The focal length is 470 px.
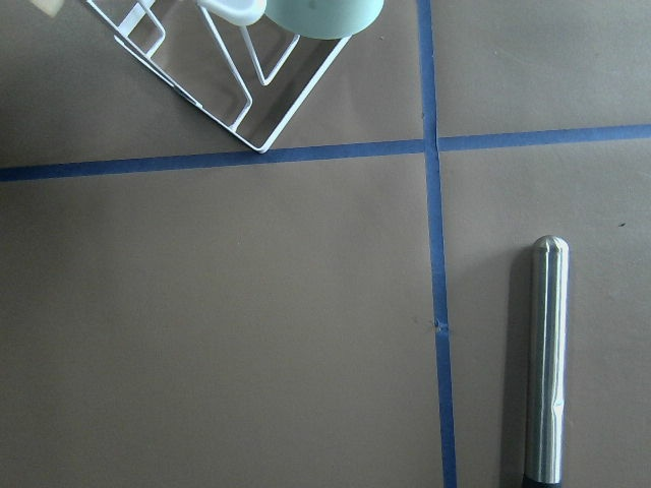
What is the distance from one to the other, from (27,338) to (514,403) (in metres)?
0.36

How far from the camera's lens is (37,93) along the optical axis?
0.34 m

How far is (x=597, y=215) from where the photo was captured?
0.34m

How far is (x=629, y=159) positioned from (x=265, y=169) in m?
0.26

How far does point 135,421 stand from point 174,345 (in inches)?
2.49

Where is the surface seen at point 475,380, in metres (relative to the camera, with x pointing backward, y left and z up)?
(-0.346, -0.109, -0.098)

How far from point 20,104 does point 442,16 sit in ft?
1.01

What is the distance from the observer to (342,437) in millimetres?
347

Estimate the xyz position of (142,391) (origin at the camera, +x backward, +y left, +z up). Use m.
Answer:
(-0.345, 0.133, -0.106)

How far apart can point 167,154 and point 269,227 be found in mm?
89

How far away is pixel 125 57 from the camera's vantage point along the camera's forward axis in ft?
1.10

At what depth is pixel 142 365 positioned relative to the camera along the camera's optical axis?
34.4cm

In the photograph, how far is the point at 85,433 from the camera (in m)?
0.35

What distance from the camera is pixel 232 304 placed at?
34.3 centimetres

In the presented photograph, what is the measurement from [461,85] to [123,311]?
292 millimetres

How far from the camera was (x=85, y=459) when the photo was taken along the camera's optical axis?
34.6cm

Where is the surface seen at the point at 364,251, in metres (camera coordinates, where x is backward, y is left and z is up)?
(-0.342, -0.028, -0.004)

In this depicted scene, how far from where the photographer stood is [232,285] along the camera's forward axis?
343 millimetres
